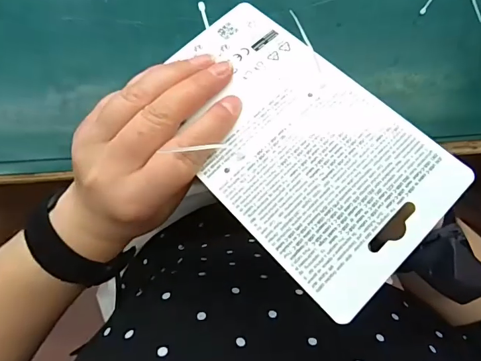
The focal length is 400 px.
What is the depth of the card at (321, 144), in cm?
21.9
